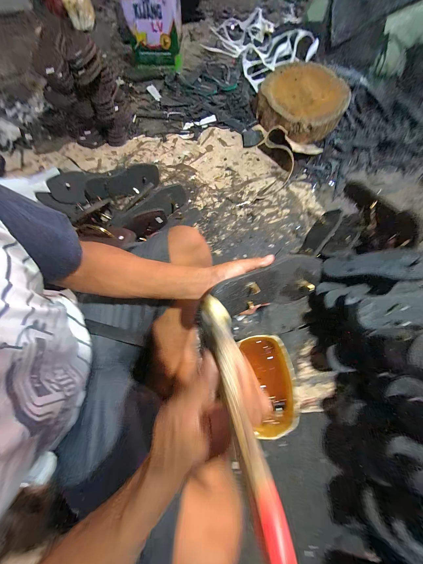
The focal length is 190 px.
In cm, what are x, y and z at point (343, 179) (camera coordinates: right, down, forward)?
(53.8, -41.9, 79.1)

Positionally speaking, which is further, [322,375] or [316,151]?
[316,151]

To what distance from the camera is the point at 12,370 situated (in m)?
0.188

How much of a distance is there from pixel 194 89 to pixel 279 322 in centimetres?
115.8

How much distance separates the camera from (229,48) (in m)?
1.089

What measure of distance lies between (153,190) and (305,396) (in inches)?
30.06

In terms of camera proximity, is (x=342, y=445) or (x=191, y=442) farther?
(x=342, y=445)

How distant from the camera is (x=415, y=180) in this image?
0.769m

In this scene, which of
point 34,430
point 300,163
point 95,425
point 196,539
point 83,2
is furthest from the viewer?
point 83,2

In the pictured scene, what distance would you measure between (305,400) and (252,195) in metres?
0.677

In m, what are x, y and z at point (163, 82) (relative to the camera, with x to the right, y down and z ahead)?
(-0.243, -1.012, 0.981)

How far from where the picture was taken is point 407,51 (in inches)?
34.92

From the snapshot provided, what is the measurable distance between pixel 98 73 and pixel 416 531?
4.589 ft

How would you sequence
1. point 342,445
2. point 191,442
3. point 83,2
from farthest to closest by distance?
point 83,2
point 342,445
point 191,442

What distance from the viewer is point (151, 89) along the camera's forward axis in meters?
0.937

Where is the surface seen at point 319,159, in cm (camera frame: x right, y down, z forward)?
(44.7, -50.5, 79.8)

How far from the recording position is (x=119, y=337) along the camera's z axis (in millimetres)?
396

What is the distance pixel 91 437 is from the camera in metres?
0.323

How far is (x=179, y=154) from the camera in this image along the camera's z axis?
79.6 centimetres

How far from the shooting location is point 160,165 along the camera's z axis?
780 mm

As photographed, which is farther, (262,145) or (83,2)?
(83,2)

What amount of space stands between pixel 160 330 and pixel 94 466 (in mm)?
229

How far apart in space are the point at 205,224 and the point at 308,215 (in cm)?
37.9
